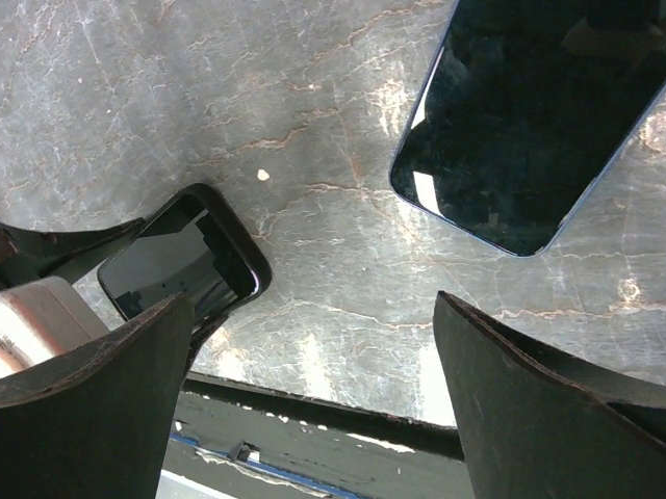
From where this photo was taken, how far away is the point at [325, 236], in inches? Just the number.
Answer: 9.2
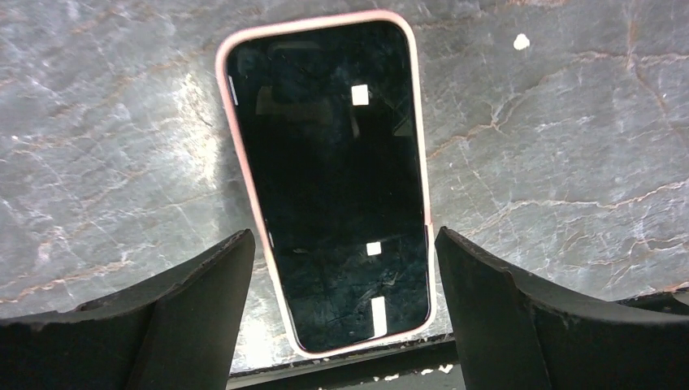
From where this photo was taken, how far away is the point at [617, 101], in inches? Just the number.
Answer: 6.6
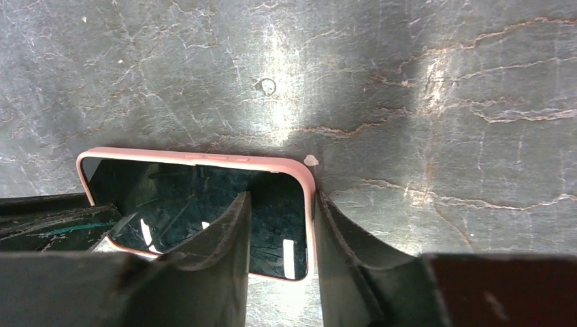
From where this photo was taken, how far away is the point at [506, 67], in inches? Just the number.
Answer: 4.1
